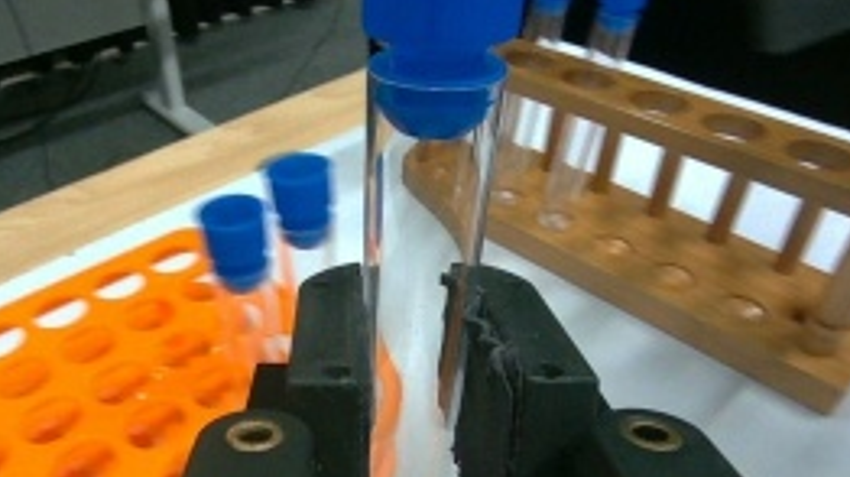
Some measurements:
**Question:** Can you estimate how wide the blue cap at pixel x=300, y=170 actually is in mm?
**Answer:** 13 millimeters

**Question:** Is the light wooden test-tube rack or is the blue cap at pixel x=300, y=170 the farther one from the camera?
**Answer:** The light wooden test-tube rack

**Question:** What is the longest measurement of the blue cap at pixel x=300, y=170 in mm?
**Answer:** 23 millimeters

